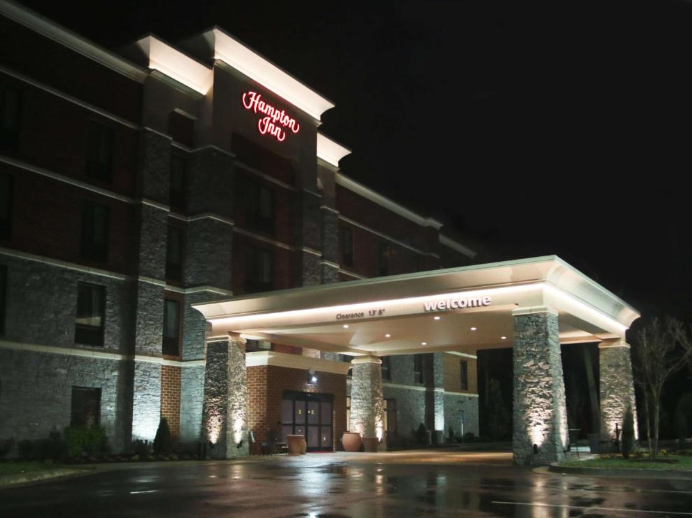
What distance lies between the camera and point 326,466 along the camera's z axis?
23110 millimetres

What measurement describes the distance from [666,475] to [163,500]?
12147 millimetres

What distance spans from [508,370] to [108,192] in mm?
54790

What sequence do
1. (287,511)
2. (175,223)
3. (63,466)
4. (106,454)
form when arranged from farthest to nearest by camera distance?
(175,223) → (106,454) → (63,466) → (287,511)

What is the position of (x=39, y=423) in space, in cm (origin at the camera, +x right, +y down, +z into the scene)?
(-1119, 603, 2654)

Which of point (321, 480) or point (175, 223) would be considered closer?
point (321, 480)

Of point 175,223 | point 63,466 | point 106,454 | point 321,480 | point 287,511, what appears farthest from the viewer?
point 175,223

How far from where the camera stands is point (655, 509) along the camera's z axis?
11622 millimetres

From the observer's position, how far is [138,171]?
31.4 m

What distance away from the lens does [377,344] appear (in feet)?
112

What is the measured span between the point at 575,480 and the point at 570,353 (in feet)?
186

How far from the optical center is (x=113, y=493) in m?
14.7

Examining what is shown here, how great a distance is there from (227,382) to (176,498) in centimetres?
1512

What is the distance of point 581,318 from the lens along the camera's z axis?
25449mm

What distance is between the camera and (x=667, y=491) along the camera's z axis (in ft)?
47.9

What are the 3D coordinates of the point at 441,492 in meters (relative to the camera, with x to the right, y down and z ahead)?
(1.88, 4.59, 14.26)

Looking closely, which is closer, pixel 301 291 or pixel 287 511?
pixel 287 511

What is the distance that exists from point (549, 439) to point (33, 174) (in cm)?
2057

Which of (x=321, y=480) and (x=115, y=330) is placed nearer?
(x=321, y=480)

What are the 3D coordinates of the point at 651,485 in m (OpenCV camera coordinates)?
(6.73, 4.99, 16.01)

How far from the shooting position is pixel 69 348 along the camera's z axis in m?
28.0

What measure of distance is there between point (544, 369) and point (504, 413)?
3797cm

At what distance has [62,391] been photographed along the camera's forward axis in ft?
90.2
